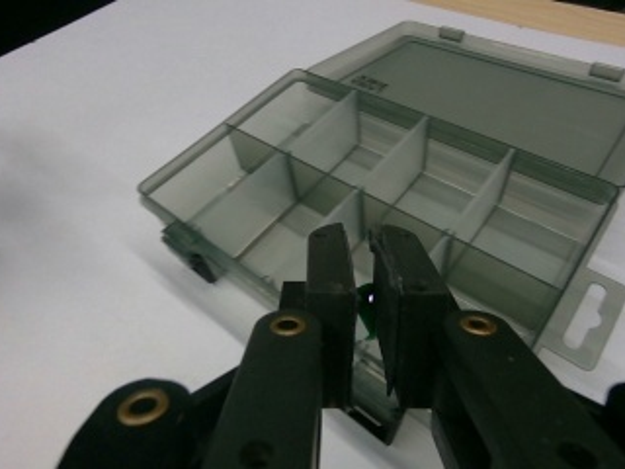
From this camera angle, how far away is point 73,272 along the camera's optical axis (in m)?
0.248

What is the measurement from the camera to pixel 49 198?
0.290 meters

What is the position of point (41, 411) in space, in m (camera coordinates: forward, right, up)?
(0.200, -0.126, -0.083)

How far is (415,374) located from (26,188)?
12.57 inches

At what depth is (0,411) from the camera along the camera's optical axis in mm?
203

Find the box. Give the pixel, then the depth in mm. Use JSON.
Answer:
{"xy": [379, 184], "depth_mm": 218}

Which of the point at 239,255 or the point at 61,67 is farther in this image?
the point at 61,67

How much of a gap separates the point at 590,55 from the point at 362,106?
0.650 ft

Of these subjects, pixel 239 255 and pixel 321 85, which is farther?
pixel 321 85

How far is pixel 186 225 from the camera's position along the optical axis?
20.2 centimetres

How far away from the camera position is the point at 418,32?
0.348 m

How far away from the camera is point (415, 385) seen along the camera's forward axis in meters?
0.074

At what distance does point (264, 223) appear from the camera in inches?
9.49

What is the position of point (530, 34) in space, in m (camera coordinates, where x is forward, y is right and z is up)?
(0.344, 0.180, 0.166)

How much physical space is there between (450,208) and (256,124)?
0.416ft

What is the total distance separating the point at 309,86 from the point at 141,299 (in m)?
0.166

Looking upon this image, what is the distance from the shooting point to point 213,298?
8.86 inches

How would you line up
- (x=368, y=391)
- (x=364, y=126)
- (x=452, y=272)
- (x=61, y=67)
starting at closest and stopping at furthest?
(x=368, y=391) → (x=452, y=272) → (x=364, y=126) → (x=61, y=67)
